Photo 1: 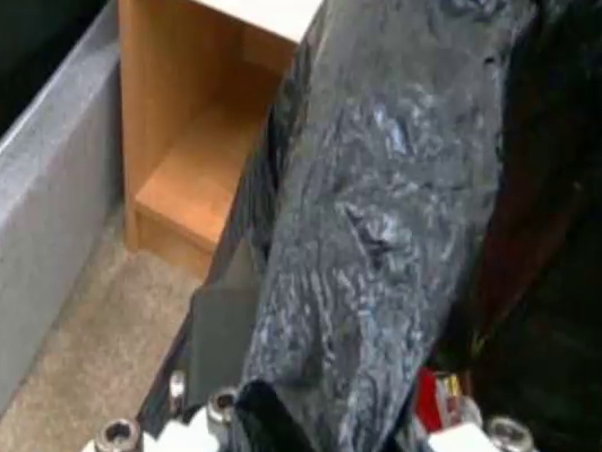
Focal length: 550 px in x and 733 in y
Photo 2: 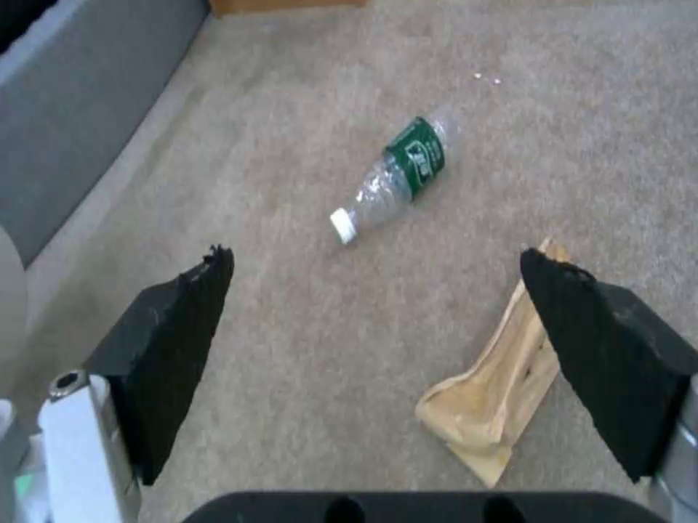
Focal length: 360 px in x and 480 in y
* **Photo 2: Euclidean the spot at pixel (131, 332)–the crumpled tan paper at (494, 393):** 10.6in
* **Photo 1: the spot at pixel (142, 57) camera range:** 22.2in
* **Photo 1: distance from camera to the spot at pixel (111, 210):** 26.2in
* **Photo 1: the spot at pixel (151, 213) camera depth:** 25.4in
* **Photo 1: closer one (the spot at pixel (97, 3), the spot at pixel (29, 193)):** the spot at pixel (29, 193)
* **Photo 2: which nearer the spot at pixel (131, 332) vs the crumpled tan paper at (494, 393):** the spot at pixel (131, 332)
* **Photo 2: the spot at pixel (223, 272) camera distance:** 4.8in
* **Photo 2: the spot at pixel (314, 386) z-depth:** 14.8in
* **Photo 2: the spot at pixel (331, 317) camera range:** 16.0in
